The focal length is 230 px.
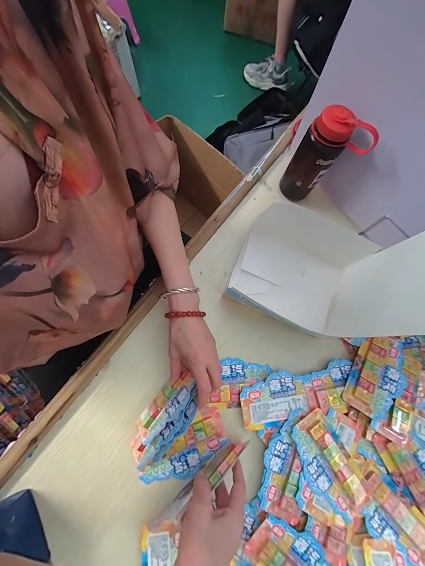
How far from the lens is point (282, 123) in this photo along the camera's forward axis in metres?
1.042

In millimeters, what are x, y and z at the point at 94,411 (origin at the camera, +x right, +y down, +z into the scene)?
(-192, 210, 379)

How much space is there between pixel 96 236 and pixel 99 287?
6.6 cm

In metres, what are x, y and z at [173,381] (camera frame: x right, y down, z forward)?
(-0.061, 0.153, 0.362)

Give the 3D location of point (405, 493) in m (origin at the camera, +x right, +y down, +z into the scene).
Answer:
(0.301, 0.328, 0.363)

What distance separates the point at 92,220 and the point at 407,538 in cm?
60.7

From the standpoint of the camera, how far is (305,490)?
1.128 feet

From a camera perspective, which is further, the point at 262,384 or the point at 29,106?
the point at 262,384

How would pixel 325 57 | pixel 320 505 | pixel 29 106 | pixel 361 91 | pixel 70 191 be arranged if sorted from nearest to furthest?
pixel 29 106
pixel 70 191
pixel 361 91
pixel 320 505
pixel 325 57

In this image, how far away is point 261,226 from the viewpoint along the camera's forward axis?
434mm

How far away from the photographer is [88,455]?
0.364m

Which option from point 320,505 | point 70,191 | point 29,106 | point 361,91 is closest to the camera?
point 29,106

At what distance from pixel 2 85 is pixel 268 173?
459mm

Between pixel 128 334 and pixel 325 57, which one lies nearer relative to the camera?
pixel 128 334

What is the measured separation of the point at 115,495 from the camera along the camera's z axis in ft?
1.144

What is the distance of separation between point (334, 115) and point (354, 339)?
1.201 ft

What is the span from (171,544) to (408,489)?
36.6cm

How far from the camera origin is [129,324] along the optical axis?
39.9 cm

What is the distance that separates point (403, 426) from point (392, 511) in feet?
0.404

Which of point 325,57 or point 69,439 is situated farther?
point 325,57

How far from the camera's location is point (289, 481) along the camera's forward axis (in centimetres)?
35.1

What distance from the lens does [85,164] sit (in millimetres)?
206

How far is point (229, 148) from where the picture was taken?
1.164m
